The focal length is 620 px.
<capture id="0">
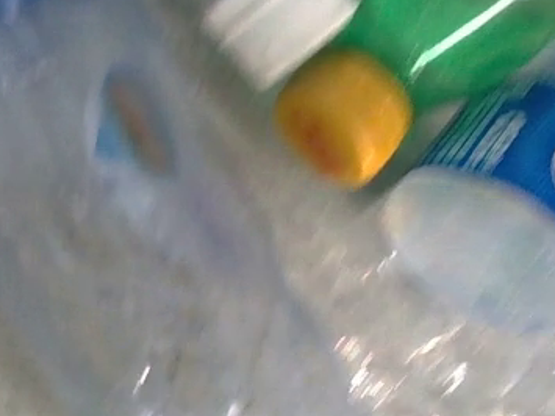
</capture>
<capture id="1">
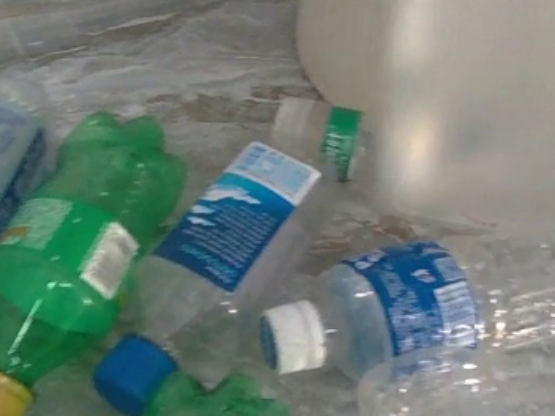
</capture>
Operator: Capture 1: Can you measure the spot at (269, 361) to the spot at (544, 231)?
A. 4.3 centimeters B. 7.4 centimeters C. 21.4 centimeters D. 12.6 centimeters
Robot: C. 21.4 centimeters
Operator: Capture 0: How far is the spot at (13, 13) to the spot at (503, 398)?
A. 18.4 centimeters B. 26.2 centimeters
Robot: A. 18.4 centimeters
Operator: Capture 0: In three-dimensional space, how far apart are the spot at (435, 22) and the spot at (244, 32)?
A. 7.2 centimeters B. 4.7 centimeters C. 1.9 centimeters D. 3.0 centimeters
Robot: B. 4.7 centimeters
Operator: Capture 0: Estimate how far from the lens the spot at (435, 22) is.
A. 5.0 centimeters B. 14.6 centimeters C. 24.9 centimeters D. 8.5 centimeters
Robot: B. 14.6 centimeters
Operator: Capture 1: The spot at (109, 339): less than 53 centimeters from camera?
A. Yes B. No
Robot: A. Yes
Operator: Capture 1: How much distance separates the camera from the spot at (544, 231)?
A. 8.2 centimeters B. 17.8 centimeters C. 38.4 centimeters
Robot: C. 38.4 centimeters
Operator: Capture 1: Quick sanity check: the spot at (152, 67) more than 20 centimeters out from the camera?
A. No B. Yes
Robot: B. Yes
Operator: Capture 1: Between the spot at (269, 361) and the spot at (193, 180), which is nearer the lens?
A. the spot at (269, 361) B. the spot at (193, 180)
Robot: A. the spot at (269, 361)
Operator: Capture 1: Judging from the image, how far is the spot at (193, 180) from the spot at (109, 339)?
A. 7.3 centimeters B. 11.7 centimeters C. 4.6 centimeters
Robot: B. 11.7 centimeters
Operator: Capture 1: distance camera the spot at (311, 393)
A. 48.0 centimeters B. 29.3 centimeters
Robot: B. 29.3 centimeters
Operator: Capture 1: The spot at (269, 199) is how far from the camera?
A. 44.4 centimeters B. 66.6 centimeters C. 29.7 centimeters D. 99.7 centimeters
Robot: C. 29.7 centimeters
